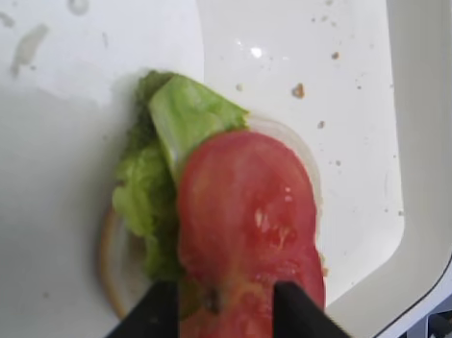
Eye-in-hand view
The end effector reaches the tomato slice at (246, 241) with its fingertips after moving 0.005 m to the right, 0.014 m up and 0.015 m forward.
